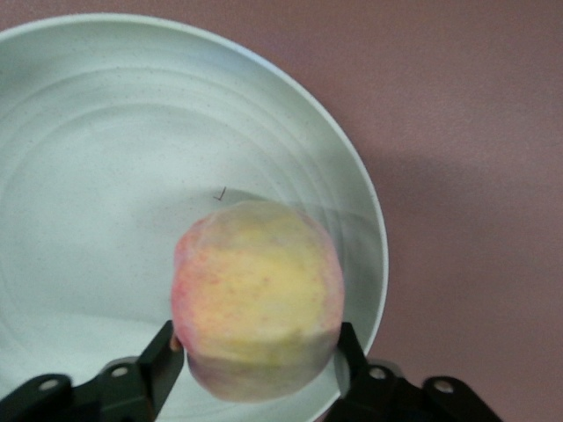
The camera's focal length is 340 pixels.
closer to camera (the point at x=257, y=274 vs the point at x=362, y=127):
the point at x=257, y=274
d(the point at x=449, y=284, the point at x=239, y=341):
0.138m
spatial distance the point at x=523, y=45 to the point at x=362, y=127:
0.084m
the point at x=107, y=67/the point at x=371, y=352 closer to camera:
the point at x=107, y=67
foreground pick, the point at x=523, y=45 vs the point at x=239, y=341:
the point at x=239, y=341
